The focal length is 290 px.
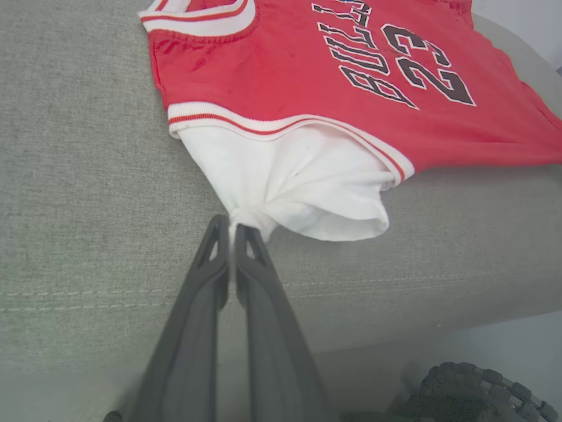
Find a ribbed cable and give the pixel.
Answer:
[485, 386]

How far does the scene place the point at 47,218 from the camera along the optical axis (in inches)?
5.08

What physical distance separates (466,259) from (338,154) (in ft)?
0.507

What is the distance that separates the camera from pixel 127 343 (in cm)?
14.0

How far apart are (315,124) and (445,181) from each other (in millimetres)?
155

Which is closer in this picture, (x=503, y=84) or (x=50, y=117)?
(x=50, y=117)

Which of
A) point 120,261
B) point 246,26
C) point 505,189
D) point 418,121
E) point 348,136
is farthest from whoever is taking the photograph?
point 505,189

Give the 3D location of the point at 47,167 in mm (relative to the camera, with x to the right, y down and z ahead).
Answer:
(-125, -23, 138)

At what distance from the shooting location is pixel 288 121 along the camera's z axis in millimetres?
173

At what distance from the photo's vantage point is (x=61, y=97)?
151mm

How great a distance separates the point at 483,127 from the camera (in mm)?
269

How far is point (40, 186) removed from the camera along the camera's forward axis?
13.3 centimetres

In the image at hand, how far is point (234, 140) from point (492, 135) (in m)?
0.242

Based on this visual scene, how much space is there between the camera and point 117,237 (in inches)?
5.49

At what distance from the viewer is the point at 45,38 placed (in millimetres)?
159

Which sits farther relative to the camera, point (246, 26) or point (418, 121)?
point (418, 121)

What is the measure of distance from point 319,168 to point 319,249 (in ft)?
0.190

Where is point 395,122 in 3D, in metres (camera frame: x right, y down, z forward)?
(0.087, -0.069, 0.230)
